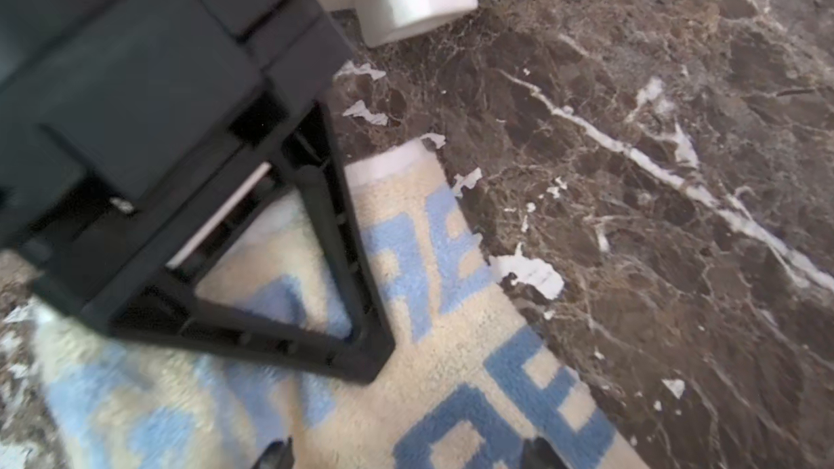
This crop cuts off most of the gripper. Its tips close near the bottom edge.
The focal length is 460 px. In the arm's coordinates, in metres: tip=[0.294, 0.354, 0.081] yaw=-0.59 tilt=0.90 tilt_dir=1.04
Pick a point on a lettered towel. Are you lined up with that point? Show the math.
Lettered towel: pixel (461, 432)
Where the gripper would land if lowered vertically: (412, 451)
Error right in the picture ≈ 0.016 m
Error up in the picture ≈ 0.006 m
Picture right, in the arm's axes = (cos(yaw), sin(yaw)) = (cos(-0.59), sin(-0.59)) = (0.831, -0.556)
Picture up, in the arm's axes = (-sin(yaw), cos(yaw)) = (0.556, 0.831)
Move = error right * picture right + error up * picture up = 0.016 * (0.831, -0.556) + 0.006 * (0.556, 0.831) = (0.017, -0.004) m
New position = tip + move = (0.294, 0.354) + (0.017, -0.004) = (0.311, 0.350) m
Distance to move = sqrt(0.017^2 + (-0.004)^2) = 0.017 m
Lined up (within 0.02 m)? 0.017 < 0.02, so yes
